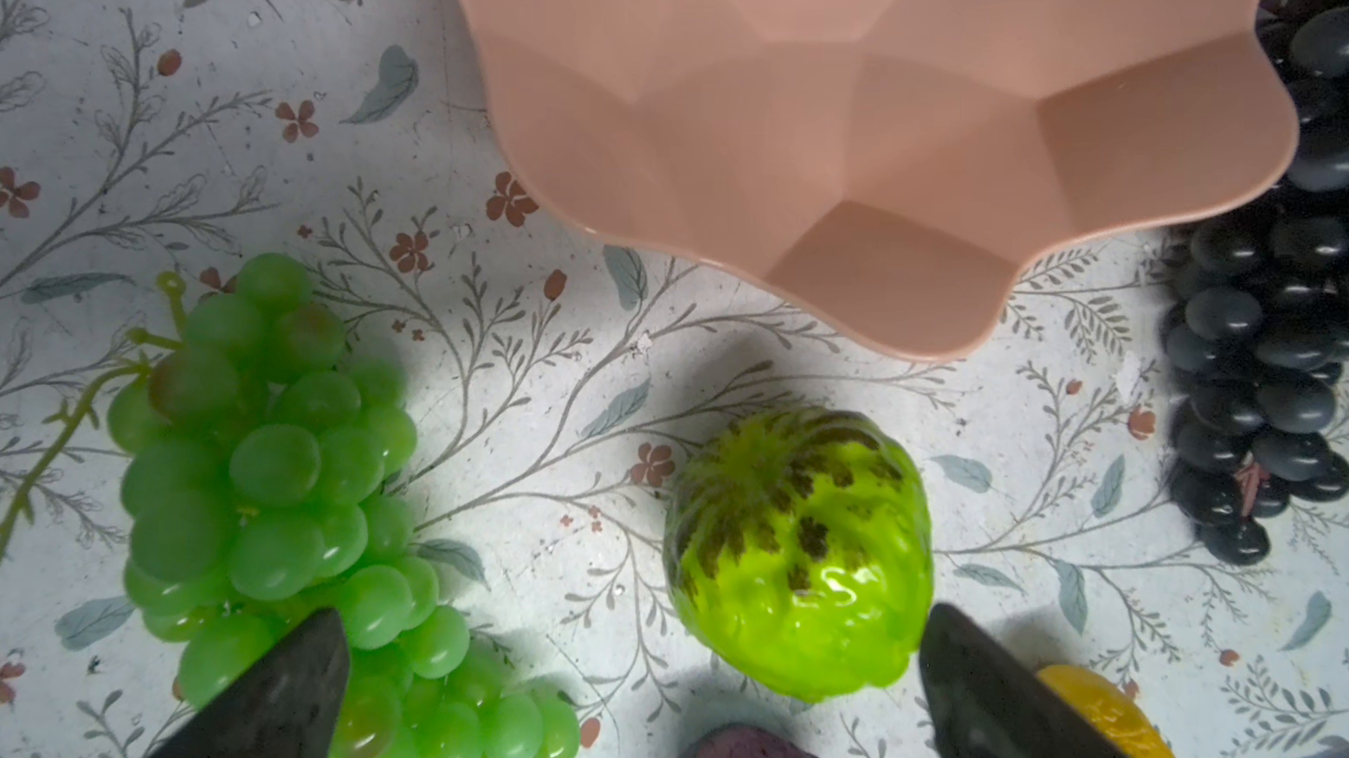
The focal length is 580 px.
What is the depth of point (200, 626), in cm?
14.0
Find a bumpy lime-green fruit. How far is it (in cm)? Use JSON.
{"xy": [799, 513], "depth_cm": 14.3}
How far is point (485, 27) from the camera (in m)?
0.124
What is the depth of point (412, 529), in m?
0.194
